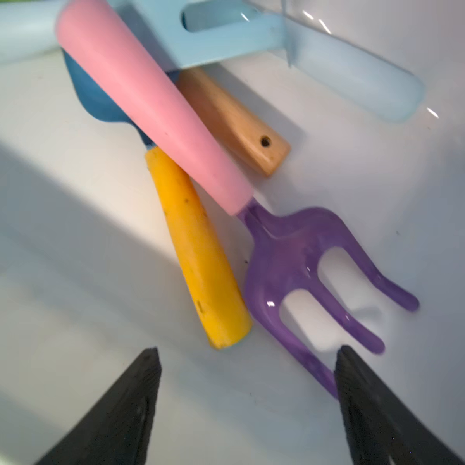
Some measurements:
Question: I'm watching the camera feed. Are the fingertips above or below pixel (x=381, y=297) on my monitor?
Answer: below

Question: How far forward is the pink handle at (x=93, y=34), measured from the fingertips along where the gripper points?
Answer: around 56 mm

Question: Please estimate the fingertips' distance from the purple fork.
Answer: around 72 mm

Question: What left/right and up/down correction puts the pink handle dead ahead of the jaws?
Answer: left: 58 mm and up: 103 mm

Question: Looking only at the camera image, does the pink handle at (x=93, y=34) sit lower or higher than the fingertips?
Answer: higher

